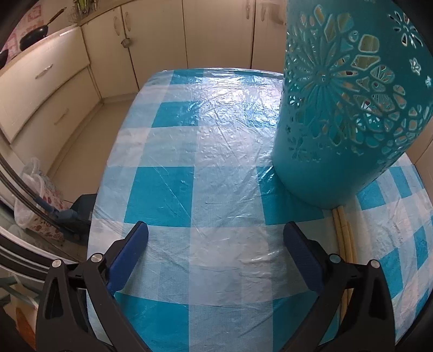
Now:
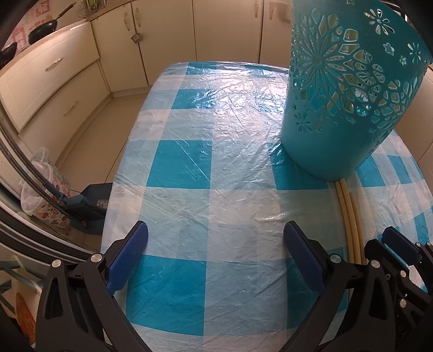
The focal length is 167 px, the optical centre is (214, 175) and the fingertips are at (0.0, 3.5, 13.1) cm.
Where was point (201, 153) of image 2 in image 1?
[181, 182]
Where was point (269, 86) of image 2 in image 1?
[261, 95]
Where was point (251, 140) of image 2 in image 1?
[238, 164]
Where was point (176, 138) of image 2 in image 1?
[155, 164]
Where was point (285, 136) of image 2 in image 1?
[278, 157]
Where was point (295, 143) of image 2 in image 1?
[289, 169]
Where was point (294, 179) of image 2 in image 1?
[285, 210]
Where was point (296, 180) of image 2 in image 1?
[288, 211]
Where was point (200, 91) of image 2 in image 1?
[184, 105]
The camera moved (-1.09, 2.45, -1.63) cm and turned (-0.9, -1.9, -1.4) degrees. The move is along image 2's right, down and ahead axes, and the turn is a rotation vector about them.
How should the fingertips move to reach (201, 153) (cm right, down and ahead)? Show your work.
In image 1: (181, 182)
Lens distortion: small
With the camera's turn undone = (181, 182) rotated by (0.9, 1.9, 1.4) degrees = (187, 179)
Disparity in y = 179 - 153 = 26 px
Pixels from centre = 179 - 175 = 4 px
Depth = (focal length * move down - pixels from centre * move ahead) / disparity = (167 * 2.45 - 4 * (-1.63)) / 26 = (409.15 - (-6.52)) / 26 = 415.67 / 26 = 16.0 cm
Right of the camera = (x - centre x) * depth / focal length = (201 - 214) * 16.0 / 167 = -1.2 cm
Down from the camera = (y - centre y) * depth / focal length = (153 - 175) * 16.0 / 167 = -2.1 cm
From the fingertips = (right, down, depth) - fingertips = (-1.2, -2.1, 16.0) - (0.0, 3.5, 13.1) = (-1.2, -5.6, 2.9) cm
Between the fingers? no
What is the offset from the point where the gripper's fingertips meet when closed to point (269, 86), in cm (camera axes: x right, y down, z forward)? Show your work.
In image 1: (261, 95)
Lens distortion: too large to triangulate
Estimated depth ~ 23.3 cm
Right of the camera ~ 9.0 cm
Down from the camera ~ -14.5 cm
From the fingertips = (right, down, depth) - fingertips = (9.0, -14.5, 23.3) - (0.0, 3.5, 13.1) = (9.0, -18.0, 10.2) cm
Between the fingers? no
